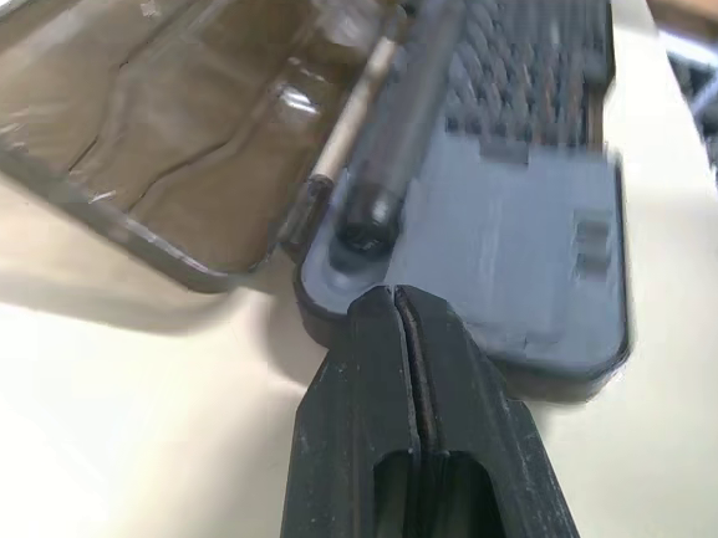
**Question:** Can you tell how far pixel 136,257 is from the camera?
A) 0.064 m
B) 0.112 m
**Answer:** B

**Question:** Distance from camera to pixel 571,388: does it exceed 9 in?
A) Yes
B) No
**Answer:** B

